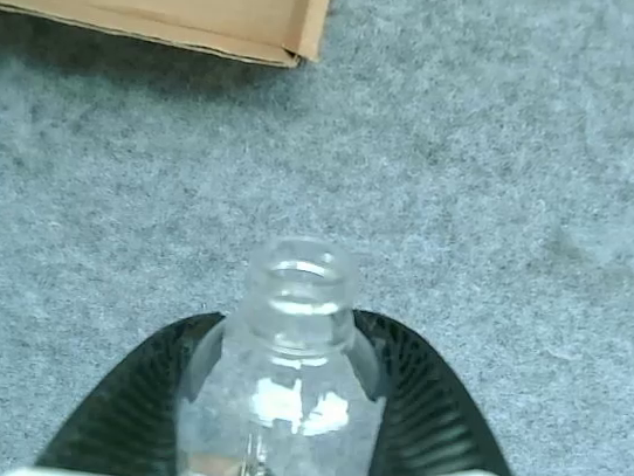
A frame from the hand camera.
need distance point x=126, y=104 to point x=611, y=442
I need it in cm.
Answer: About 26.6 centimeters, straight-line.
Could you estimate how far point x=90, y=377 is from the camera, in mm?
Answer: It's 241 millimeters away.
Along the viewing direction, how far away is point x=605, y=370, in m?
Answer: The depth is 0.242 meters.
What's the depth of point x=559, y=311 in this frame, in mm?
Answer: Looks like 231 millimeters.
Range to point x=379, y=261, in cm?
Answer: Its depth is about 22.2 centimeters.
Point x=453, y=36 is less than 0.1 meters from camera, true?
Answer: no
